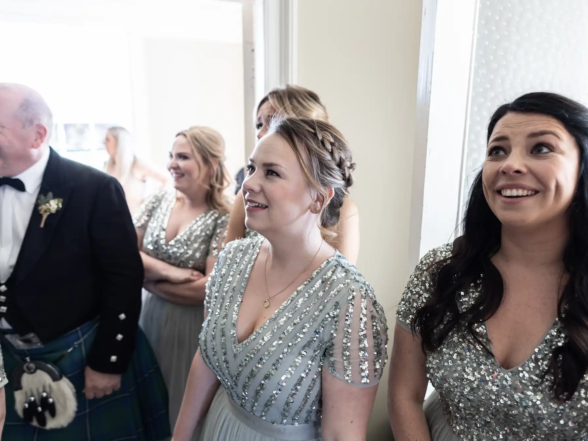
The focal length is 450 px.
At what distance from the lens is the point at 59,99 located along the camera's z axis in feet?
9.59

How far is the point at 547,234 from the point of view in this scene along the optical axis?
945mm

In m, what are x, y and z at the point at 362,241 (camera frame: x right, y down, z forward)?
(0.29, 0.09, 1.91)

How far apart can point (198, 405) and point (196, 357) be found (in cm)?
13

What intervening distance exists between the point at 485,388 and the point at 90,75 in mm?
2967

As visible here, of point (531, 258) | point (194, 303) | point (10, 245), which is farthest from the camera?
point (194, 303)

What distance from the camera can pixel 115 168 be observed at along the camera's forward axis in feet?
8.26

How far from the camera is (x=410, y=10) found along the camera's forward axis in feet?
5.69

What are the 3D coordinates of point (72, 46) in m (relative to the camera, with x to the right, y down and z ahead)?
(-1.40, -1.10, 2.88)

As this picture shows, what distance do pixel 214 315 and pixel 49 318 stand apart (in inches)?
24.2

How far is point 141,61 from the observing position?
3379 mm

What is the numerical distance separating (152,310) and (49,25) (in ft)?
6.55

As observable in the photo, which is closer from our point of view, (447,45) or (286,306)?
(286,306)

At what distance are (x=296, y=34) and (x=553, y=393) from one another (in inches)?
57.8

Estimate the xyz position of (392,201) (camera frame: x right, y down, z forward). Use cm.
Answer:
(41, -8, 189)

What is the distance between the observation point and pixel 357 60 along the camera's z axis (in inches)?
70.7

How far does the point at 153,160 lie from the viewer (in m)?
3.59

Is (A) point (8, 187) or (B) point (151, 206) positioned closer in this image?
(A) point (8, 187)

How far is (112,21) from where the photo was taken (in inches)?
121

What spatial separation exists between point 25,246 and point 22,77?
1807mm

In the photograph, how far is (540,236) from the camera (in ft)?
3.11

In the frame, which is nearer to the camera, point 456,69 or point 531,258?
point 531,258

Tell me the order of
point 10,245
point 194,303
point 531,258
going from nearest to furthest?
point 531,258 → point 10,245 → point 194,303
